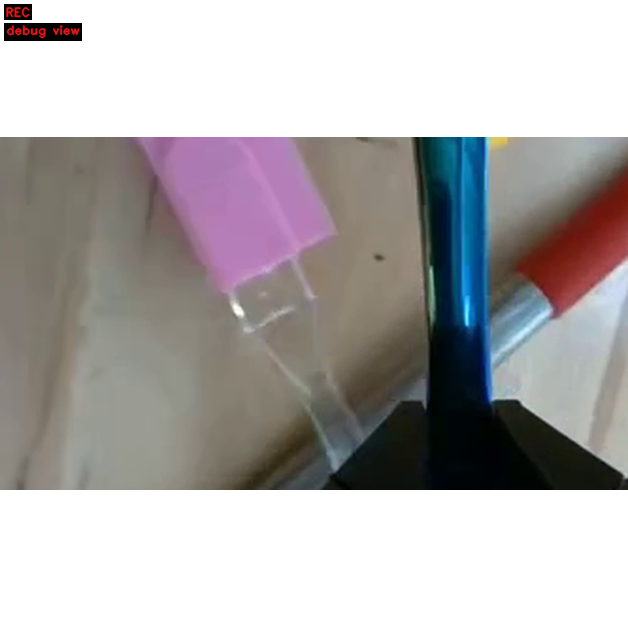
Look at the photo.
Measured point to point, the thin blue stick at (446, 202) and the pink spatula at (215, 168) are 6.6 centimeters apart.
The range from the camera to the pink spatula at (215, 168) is 13.8 centimeters.
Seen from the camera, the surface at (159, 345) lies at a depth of 14.2 centimeters.
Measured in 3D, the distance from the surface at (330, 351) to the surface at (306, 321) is 1.1 centimeters.
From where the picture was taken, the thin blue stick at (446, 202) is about 8.7 centimeters away.
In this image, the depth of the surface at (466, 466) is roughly 9.3 centimeters.
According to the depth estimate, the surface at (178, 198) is 13.5 centimeters from the camera.
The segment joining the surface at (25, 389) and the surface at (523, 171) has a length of 14.0 centimeters.
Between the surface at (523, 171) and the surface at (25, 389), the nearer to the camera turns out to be the surface at (25, 389).
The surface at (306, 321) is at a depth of 15.5 centimeters.
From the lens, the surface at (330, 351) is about 16.0 centimeters away.
